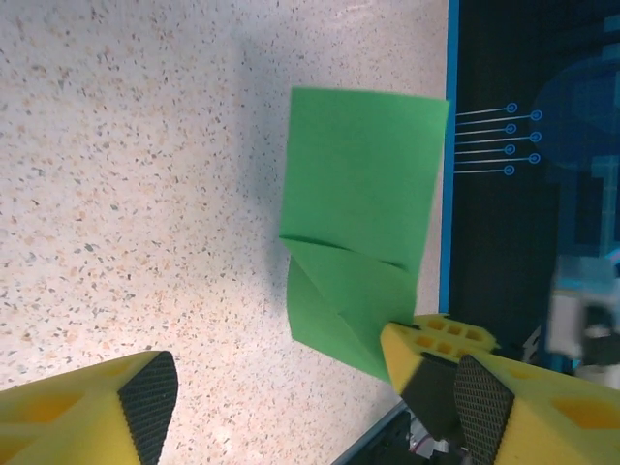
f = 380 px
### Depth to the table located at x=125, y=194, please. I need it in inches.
roughly 8.7 inches

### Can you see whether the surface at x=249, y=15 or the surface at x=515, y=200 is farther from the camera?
the surface at x=515, y=200

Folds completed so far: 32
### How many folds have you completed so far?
32 folds

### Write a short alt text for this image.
Folded green sheet on a speckled surface beside a dark mat, seen from above a gripper.

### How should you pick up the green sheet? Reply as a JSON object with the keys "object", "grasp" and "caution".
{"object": "green sheet", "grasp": "pinch a raised edge or fold gently between the fingers", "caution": "it looks thin, so avoid tearing or creasing it further"}

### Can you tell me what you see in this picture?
A folded green sheet lies on a pale speckled surface, with yellow and black gripper fingers at the bottom and a dark mat with blue markings along the right side.

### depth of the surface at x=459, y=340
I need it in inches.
roughly 8.7 inches

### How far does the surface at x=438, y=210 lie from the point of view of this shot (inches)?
roughly 25.7 inches

